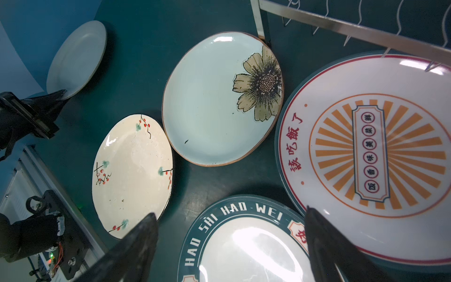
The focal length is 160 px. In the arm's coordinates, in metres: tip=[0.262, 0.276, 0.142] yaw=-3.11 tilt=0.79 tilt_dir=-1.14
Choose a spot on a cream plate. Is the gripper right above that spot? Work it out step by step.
Cream plate: pixel (364, 141)
Going straight down, the gripper lands at: (258, 194)
Error right in the picture ≈ 0.120 m
Error up in the picture ≈ 0.055 m
Picture right, in the arm's axes = (cos(yaw), sin(yaw)) = (cos(-3.11), sin(-3.11)) = (-1.000, -0.032)
Picture up, in the arm's axes = (-sin(yaw), cos(yaw)) = (0.032, -1.000)
Move = error right · picture right + error up · picture up = 0.120 · (-1.000, -0.032) + 0.055 · (0.032, -1.000) = (-0.118, -0.059) m
Target = tip + move = (0.262, 0.276) + (-0.118, -0.059) = (0.144, 0.217) m
Length of the move = √((-0.118)² + (-0.059)²) = 0.132 m
Lined up (within 0.02 m)? 0.132 ≥ 0.02, so no
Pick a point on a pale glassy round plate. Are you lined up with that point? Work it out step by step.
Pale glassy round plate: pixel (223, 98)
Going straight down, the gripper lands at: (258, 194)
Error right in the picture ≈ -0.050 m
Error up in the picture ≈ 0.133 m
Picture right, in the arm's axes = (cos(yaw), sin(yaw)) = (cos(-3.11), sin(-3.11)) = (-1.000, -0.032)
Picture up, in the arm's axes = (-sin(yaw), cos(yaw)) = (0.032, -1.000)
Move = error right · picture right + error up · picture up = -0.050 · (-1.000, -0.032) + 0.133 · (0.032, -1.000) = (0.054, -0.131) m
Target = tip + move = (0.262, 0.276) + (0.054, -0.131) = (0.316, 0.145) m
Length of the move = √(0.054² + (-0.131)²) = 0.142 m
Lined up (within 0.02 m)? 0.142 ≥ 0.02, so no
